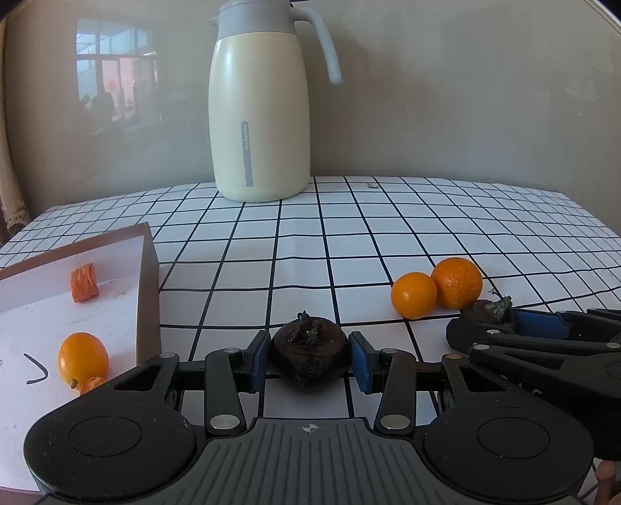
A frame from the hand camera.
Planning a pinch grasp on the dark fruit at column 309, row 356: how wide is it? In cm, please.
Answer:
About 3.6 centimeters.
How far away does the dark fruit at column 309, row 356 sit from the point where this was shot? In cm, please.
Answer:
About 12.5 centimeters.
